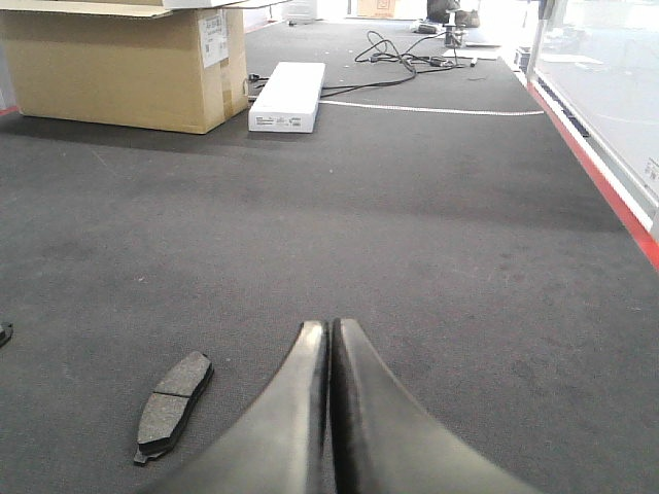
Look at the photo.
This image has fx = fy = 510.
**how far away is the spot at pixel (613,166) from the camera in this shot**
925 millimetres

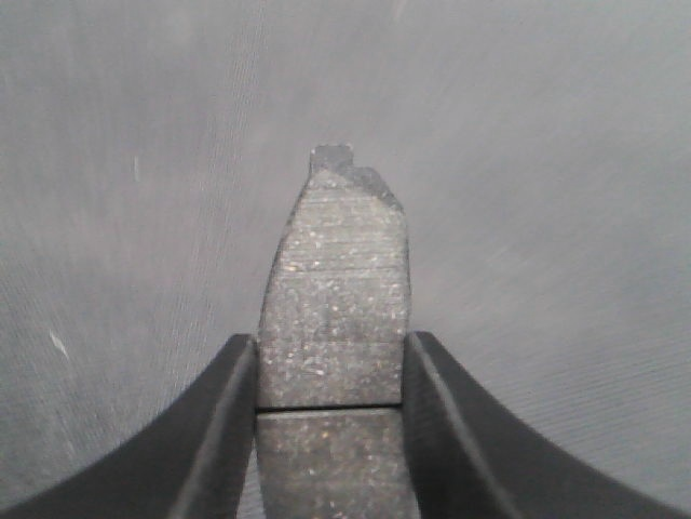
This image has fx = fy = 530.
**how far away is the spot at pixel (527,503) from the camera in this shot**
65 millimetres

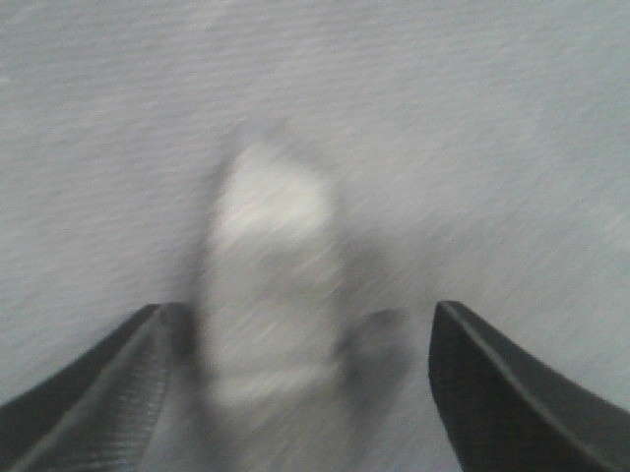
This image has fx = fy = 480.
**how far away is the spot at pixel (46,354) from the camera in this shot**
132 millimetres

